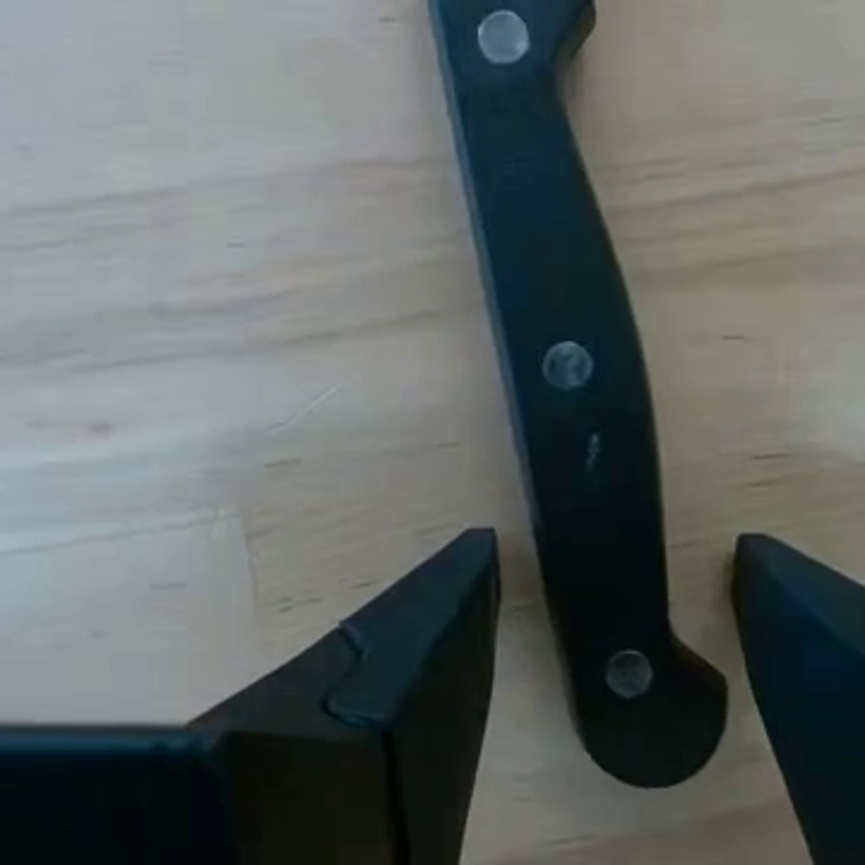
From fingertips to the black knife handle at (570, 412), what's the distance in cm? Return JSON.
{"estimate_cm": 3.1}

